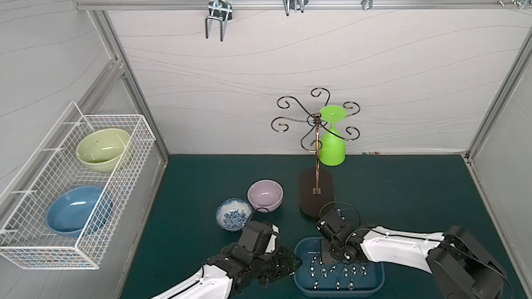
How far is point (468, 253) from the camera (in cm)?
55.8
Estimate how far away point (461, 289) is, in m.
0.502
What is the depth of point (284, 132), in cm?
83.9
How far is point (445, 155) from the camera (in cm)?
127.3
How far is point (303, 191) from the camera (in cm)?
110.7
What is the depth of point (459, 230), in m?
0.553
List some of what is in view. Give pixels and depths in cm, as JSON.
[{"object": "green plastic goblet", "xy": [332, 145], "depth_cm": 94.7}, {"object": "blue floral ceramic bowl", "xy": [234, 214], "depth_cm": 105.3}, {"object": "blue plastic storage box", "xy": [315, 276], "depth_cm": 91.2}, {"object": "copper cup tree stand", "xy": [318, 184], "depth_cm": 107.8}, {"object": "pink ceramic bowl", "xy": [264, 195], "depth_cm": 107.0}]
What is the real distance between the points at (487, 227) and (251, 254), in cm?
80.1
